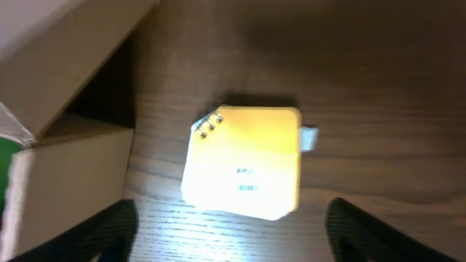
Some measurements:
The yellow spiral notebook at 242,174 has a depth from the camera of 17.6 cm.
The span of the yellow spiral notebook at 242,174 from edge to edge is 8.5 cm.
